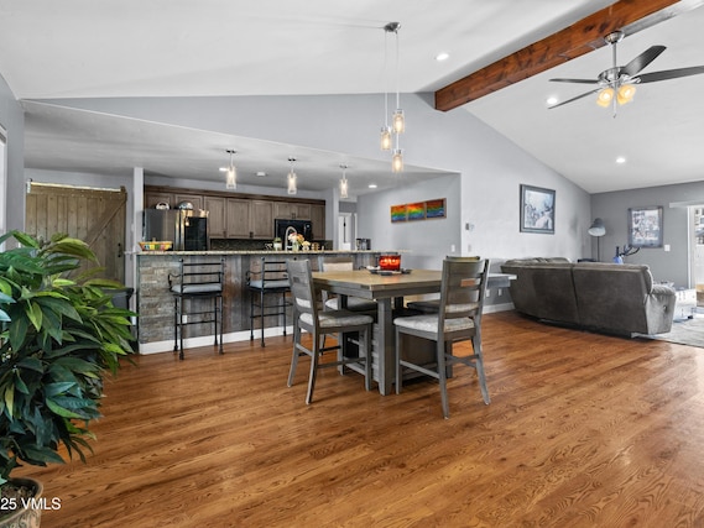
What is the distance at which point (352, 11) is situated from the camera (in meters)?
2.89

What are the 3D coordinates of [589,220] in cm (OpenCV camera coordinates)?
(515, -94, 845)

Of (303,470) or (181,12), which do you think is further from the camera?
(181,12)

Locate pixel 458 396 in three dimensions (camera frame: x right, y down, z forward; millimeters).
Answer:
(752, 933, 2785)

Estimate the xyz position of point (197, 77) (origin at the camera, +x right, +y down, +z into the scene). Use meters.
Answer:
(-1.31, -1.59, 3.45)

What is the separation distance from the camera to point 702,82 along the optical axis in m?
4.61

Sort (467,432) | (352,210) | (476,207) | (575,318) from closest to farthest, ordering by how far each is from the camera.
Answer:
(467,432), (575,318), (476,207), (352,210)

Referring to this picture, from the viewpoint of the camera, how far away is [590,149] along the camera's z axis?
21.6 ft

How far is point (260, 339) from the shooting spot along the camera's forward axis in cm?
471

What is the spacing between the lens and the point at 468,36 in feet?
12.7

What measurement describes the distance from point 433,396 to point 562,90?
15.3 ft

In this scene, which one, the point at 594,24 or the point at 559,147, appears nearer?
the point at 594,24

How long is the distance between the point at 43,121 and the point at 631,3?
5395 millimetres

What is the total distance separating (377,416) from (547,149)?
6.20 m

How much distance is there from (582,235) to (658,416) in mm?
6731

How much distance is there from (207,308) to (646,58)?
475 centimetres

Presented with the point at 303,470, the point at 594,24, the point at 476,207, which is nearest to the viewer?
the point at 303,470

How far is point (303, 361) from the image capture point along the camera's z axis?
376 centimetres

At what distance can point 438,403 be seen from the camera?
8.72ft

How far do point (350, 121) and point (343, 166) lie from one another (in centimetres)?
80

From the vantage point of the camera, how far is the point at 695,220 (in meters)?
7.19

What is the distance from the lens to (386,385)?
284 centimetres

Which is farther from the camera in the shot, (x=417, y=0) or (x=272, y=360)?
(x=272, y=360)
